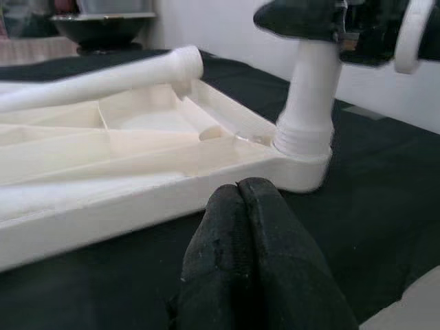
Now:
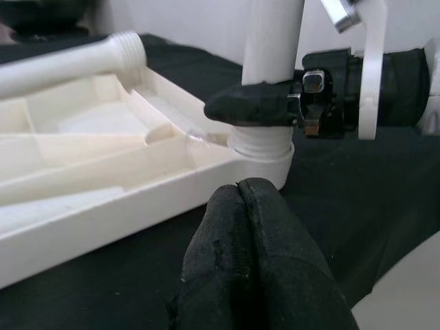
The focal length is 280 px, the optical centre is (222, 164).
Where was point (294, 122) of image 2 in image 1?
moved
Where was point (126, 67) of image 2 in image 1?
[183, 78]
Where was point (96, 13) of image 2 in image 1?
[149, 30]
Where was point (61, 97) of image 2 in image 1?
[126, 101]
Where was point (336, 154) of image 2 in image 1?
[375, 161]
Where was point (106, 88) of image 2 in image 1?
[162, 95]
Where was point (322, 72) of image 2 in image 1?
moved
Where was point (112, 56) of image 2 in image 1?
[170, 67]
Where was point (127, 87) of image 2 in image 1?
[180, 95]
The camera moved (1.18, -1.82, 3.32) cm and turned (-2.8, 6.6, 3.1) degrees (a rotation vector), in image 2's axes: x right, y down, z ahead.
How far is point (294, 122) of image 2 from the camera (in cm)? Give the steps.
Match in image 1: it moved, so can't triangulate
Depth ≈ 20.4 cm
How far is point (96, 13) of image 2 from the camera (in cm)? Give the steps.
Match in image 1: (149, 30)
Lens distortion: small
With the camera's turn undone = (149, 30) rotated by (2.8, -6.6, -3.1) degrees = (103, 12)
Shift in x = 103 − 96 = 7 px, too small to triangulate
Depth ≈ 104.5 cm
